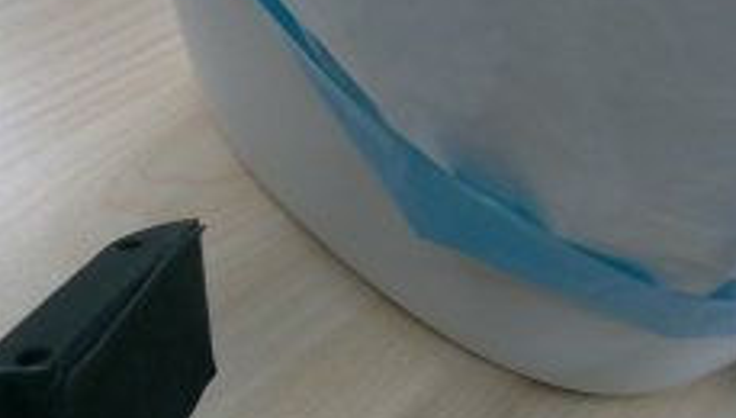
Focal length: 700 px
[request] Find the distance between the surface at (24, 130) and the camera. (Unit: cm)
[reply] 20.6 cm
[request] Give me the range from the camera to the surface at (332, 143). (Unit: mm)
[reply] 133 mm
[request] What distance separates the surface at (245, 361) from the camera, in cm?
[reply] 15.9 cm
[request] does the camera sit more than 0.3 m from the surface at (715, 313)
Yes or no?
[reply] no
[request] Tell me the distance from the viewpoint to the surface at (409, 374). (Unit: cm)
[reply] 15.7 cm
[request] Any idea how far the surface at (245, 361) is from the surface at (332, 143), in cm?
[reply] 5.7 cm
